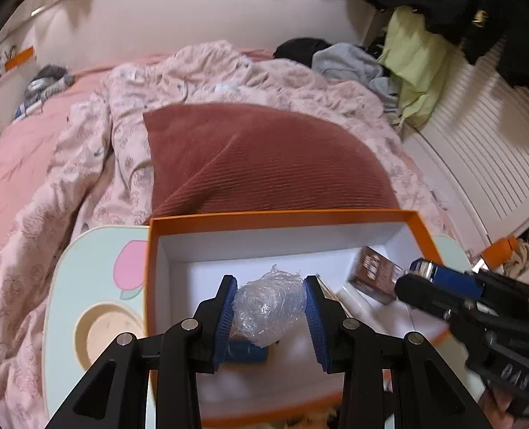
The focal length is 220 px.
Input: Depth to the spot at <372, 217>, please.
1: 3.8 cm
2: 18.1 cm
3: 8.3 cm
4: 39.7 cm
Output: 2
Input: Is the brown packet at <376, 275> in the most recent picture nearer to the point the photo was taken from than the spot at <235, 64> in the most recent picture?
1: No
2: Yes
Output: 2
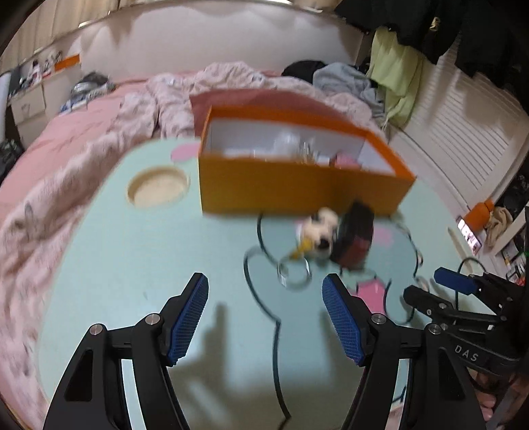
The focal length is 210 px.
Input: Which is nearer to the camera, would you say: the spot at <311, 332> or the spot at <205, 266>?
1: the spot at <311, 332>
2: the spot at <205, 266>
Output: 1
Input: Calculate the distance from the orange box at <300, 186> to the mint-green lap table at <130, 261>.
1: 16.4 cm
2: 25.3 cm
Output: 1
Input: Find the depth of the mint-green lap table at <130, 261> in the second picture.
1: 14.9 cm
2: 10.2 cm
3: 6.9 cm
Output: 1
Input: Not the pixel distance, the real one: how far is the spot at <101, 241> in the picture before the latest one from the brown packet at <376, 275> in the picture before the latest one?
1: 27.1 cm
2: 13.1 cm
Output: 1
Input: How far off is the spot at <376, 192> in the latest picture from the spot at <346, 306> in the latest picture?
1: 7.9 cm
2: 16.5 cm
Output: 2
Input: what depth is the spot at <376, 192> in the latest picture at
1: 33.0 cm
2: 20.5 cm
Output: 2
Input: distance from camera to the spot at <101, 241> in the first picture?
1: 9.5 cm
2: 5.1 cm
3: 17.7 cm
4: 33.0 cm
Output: 3
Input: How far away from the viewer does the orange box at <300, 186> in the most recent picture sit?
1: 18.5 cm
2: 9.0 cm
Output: 1
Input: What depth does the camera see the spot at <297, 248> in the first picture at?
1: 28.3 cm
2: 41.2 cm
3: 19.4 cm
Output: 3
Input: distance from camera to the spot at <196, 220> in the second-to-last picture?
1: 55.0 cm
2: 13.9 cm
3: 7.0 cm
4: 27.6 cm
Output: 2
